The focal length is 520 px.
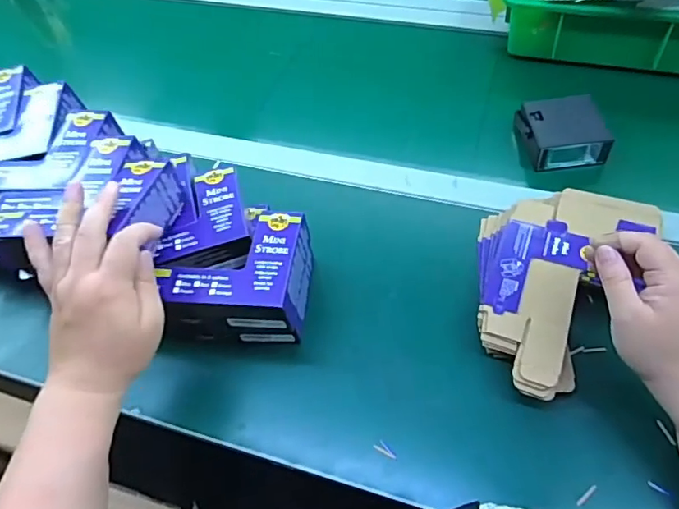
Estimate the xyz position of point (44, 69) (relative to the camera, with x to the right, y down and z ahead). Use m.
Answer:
(-0.622, -0.400, 1.128)

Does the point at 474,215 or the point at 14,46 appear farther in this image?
the point at 14,46

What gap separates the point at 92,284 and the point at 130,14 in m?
0.959

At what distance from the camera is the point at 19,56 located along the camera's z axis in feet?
3.598

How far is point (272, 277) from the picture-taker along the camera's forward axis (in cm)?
44.5

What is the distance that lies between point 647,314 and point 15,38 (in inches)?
48.65

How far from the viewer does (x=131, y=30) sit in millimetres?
1150

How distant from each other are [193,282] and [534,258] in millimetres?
310

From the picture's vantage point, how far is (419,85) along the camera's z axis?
41.89 inches

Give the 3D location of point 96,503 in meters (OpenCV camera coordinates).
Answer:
(-0.167, 0.170, 0.398)

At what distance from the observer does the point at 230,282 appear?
450 millimetres

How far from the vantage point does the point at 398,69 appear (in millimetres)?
1090

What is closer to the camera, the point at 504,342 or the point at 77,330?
the point at 77,330

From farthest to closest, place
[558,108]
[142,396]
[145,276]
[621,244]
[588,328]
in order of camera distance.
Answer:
[558,108] > [142,396] > [588,328] > [145,276] > [621,244]

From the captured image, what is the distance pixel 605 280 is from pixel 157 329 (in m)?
0.343

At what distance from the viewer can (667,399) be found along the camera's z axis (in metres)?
0.369

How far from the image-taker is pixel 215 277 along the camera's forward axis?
0.455 m

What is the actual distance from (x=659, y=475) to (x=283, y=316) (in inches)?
12.40

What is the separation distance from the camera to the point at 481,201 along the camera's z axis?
570 millimetres

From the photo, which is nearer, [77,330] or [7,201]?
[77,330]

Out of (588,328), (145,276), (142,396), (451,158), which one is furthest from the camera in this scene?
(451,158)

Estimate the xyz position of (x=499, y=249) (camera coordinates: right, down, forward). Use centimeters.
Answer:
(16.0, -0.7, 50.5)

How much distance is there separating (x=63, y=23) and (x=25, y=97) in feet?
2.293
